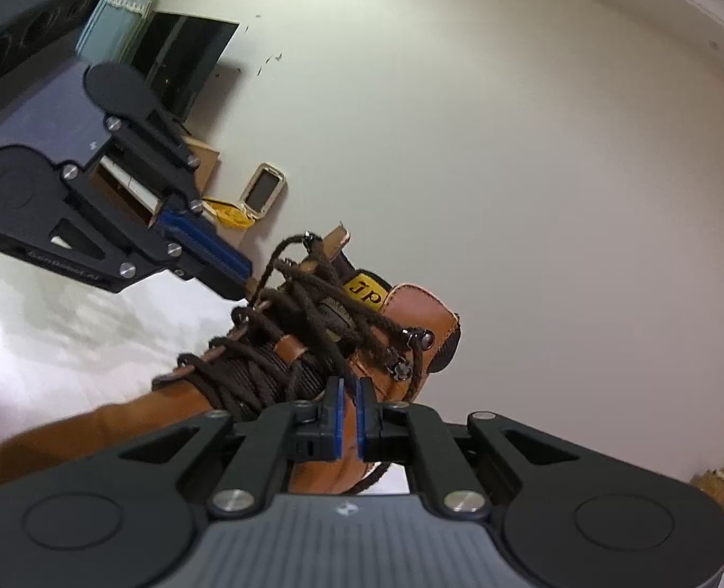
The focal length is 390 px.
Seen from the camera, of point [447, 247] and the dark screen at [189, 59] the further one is the dark screen at [189, 59].
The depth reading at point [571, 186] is one hundred fifty-two centimetres.
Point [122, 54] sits two hundred forty-two centimetres from the camera.
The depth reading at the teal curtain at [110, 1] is two hundred one centimetres.
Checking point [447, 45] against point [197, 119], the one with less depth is point [447, 45].
